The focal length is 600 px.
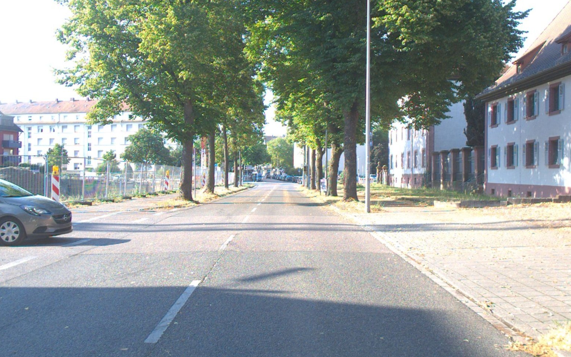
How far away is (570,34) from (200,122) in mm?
21252

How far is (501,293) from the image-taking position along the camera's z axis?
23.9ft

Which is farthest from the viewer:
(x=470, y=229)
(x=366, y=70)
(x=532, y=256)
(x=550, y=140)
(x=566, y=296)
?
(x=550, y=140)

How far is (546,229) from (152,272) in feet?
30.9

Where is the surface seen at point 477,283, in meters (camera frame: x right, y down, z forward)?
(2.53, 1.32, 7.84)

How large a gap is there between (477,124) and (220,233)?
3795 cm

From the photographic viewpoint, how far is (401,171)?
252 ft

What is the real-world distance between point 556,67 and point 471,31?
486 inches

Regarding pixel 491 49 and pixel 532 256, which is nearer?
pixel 532 256

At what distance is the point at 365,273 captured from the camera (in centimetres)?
860

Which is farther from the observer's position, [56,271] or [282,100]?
[282,100]

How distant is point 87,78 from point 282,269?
2608 centimetres

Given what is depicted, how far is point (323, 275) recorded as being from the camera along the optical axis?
27.7ft

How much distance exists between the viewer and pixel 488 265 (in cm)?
919

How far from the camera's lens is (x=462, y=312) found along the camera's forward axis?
6358 mm

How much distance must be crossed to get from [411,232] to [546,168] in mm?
24301

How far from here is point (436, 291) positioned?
731 centimetres

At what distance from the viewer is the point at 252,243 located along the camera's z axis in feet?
39.2

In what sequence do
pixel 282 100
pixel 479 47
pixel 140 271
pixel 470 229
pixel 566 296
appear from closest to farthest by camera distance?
1. pixel 566 296
2. pixel 140 271
3. pixel 470 229
4. pixel 479 47
5. pixel 282 100

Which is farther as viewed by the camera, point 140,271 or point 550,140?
point 550,140

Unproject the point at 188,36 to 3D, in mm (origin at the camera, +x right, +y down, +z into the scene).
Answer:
(-4027, -5622, 24768)

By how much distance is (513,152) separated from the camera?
40.2m

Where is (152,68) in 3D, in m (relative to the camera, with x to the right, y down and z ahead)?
(-6.71, -5.27, 30.09)
